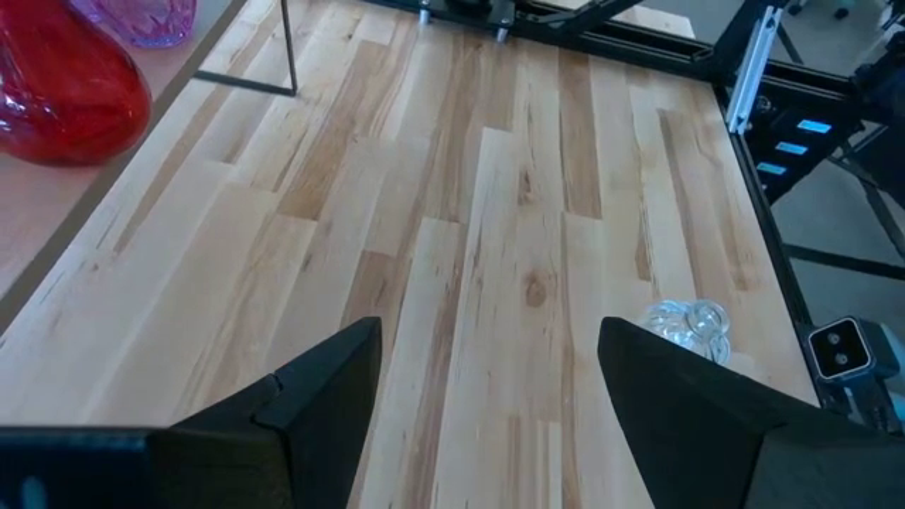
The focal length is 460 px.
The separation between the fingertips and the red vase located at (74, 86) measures 21.4 centimetres.
